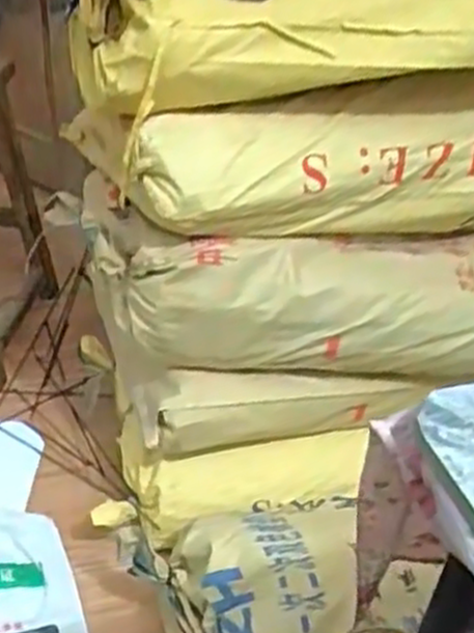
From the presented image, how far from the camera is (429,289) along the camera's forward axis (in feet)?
4.018

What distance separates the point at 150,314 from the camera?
111.0cm

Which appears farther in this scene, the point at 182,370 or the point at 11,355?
the point at 11,355

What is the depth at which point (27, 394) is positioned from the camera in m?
1.647

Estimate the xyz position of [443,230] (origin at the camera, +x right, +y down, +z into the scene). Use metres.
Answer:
(0.305, -0.122, 1.291)

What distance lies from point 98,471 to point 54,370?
15.01 inches

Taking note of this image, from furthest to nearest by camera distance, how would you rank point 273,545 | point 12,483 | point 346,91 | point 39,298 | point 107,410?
point 39,298 > point 107,410 > point 12,483 > point 346,91 > point 273,545

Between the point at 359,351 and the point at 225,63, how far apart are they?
1.433ft

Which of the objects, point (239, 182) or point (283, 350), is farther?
point (283, 350)

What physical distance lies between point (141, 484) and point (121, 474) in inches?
2.85

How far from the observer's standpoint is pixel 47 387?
164.3 cm

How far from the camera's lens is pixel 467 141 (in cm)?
120.1

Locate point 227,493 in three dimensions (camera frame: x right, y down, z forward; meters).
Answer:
(-0.014, 0.279, 1.274)

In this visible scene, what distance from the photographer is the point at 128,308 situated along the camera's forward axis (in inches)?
46.20

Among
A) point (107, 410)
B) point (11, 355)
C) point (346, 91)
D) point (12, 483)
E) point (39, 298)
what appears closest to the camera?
point (346, 91)

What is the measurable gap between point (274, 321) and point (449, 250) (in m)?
0.321

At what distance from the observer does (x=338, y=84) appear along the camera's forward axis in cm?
113.2

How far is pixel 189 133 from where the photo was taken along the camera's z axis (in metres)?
1.038

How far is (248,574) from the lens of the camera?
1002 mm

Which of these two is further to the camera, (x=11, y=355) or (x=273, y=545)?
(x=11, y=355)

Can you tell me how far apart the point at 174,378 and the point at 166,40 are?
0.459 meters

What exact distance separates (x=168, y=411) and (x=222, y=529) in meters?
0.191

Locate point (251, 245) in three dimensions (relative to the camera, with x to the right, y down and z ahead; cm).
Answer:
(1.7, -9.2, 112.0)
